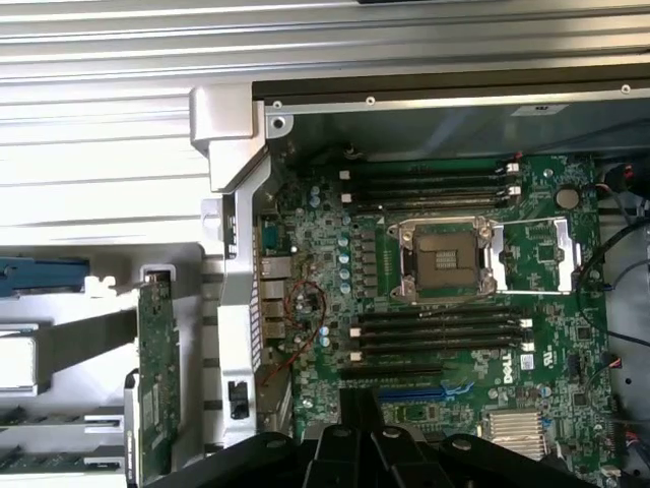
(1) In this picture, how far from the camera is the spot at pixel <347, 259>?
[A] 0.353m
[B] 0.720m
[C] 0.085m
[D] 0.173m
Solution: A
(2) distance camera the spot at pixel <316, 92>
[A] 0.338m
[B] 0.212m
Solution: B
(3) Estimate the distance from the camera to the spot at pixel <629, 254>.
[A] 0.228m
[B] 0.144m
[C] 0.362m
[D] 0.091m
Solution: C
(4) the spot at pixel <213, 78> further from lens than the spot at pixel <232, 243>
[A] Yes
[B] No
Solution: A
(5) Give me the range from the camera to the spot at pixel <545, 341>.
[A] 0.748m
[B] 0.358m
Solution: B
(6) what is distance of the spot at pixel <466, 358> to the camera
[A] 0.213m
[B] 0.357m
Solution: B
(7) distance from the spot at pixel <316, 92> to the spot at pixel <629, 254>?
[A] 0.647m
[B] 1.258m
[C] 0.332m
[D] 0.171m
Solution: C
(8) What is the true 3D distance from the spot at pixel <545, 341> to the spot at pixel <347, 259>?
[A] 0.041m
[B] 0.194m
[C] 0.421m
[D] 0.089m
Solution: B
